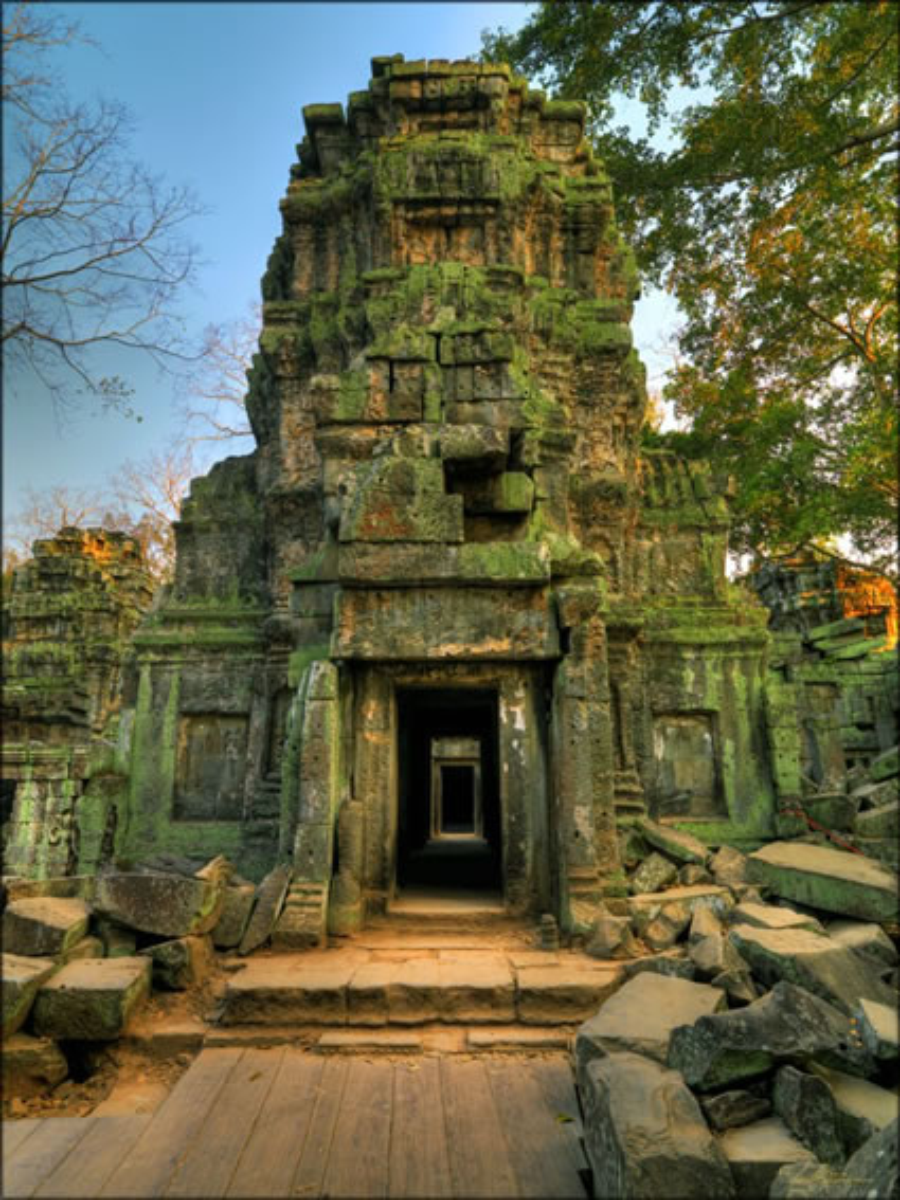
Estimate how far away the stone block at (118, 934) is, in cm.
460.5
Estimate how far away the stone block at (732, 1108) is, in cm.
289.5
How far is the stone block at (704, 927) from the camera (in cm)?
503.9
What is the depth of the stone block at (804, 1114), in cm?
279.1
